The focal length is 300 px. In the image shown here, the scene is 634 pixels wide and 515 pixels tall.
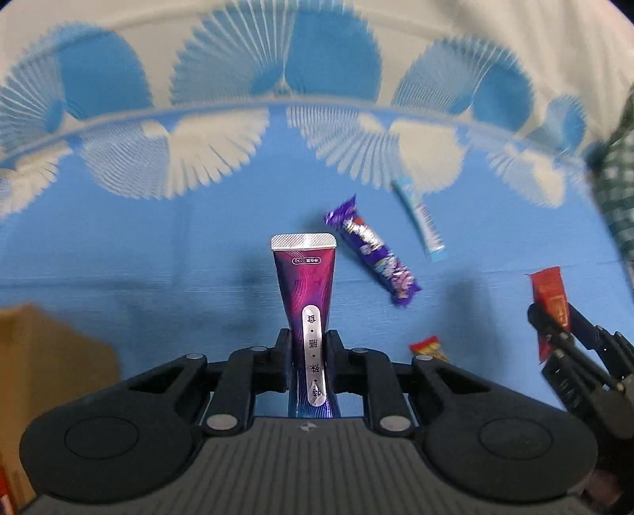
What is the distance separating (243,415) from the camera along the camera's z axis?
6.1 centimetres

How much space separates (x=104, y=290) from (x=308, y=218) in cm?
22.6

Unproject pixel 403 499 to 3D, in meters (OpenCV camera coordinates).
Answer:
(0.016, 0.041, 0.037)

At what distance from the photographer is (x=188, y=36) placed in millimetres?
243

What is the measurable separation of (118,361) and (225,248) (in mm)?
152

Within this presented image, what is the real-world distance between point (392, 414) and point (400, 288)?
0.218 metres

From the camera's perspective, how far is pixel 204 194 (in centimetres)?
30.3

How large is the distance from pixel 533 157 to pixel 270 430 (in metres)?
0.643

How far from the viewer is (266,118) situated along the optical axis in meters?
0.347

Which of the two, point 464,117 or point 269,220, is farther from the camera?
point 464,117

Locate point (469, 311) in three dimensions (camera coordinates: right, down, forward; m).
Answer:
(0.173, 0.050, 0.285)

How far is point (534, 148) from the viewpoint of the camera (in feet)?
1.436

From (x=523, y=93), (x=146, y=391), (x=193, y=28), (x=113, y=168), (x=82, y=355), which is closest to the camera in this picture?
(x=146, y=391)

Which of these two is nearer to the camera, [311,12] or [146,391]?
[146,391]

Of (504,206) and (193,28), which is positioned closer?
(193,28)

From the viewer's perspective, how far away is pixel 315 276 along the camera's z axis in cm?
11.7

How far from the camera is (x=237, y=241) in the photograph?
0.932 ft

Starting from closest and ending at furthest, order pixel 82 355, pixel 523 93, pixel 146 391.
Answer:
pixel 146 391
pixel 82 355
pixel 523 93

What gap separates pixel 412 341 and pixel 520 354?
0.151m

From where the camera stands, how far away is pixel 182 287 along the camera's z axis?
0.842 ft

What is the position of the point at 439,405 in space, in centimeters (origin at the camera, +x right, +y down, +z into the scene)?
(3.4, 3.7, 6.6)

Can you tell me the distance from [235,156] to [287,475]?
340mm

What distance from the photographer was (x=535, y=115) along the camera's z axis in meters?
0.371
